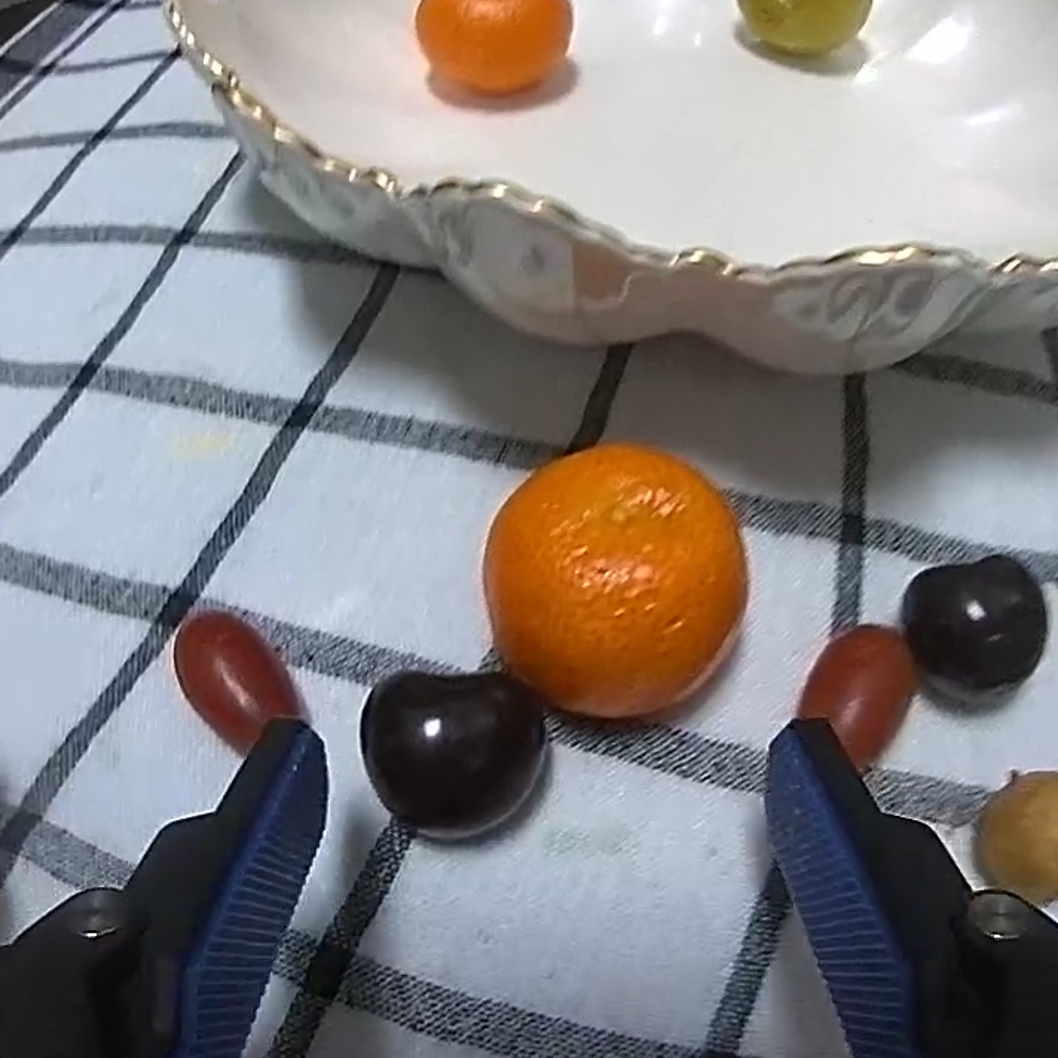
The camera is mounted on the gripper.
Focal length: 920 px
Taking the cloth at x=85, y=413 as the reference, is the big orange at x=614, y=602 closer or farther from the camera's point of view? closer
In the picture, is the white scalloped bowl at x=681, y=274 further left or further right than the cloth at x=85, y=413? right
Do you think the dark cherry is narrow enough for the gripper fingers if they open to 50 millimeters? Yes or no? yes
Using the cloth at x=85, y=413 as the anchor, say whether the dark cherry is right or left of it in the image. right
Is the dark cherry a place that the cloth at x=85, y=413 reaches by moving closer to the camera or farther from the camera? closer
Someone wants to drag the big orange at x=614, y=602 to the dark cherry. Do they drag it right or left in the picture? left
